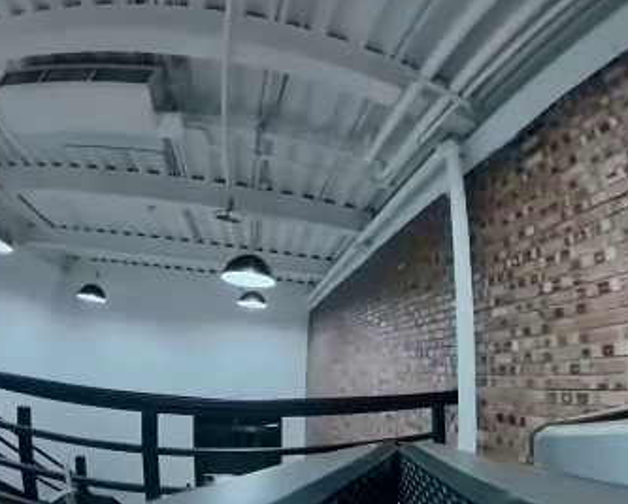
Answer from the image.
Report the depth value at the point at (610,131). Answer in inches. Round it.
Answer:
29 inches, roughly.
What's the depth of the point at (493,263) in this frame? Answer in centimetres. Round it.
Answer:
Roughly 133 centimetres from the viewpoint.
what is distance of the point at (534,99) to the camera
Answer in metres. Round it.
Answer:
I'd estimate 1.19 metres.
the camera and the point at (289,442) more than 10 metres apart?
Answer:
no
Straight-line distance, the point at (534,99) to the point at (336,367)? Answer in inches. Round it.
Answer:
Around 152 inches.
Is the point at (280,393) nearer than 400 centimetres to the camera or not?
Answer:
no
